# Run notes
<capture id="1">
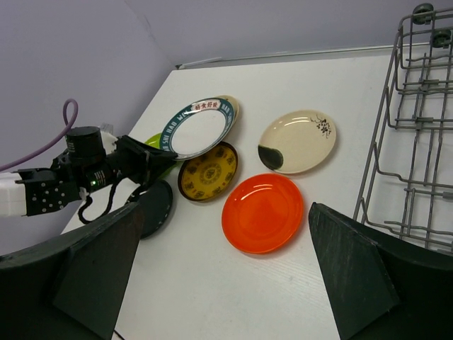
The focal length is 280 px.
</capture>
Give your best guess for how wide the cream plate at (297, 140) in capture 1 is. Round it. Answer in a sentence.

That'd be about 15 centimetres.

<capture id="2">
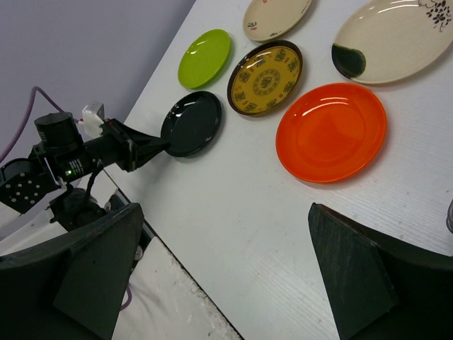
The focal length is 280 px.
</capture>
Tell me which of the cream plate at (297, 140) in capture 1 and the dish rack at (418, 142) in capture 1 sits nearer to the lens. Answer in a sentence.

That's the dish rack.

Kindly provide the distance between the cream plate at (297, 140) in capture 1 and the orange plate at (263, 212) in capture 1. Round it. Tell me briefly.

16 centimetres

